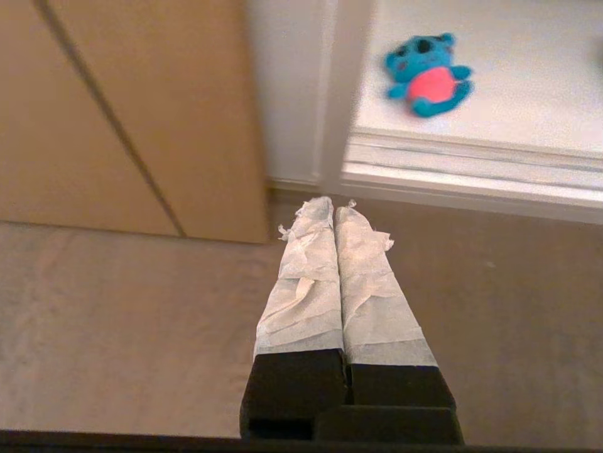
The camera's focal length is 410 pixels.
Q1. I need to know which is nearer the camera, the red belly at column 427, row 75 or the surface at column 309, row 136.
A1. the surface at column 309, row 136

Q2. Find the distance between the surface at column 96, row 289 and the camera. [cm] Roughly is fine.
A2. Somewhere near 73 centimeters.

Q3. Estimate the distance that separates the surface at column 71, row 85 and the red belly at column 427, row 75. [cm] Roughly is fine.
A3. 60 centimeters or so.

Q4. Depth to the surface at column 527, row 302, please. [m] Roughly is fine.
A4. Around 0.74 meters.

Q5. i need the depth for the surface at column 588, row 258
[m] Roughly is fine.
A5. 0.77 meters or so.

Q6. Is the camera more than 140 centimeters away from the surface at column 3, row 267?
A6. no

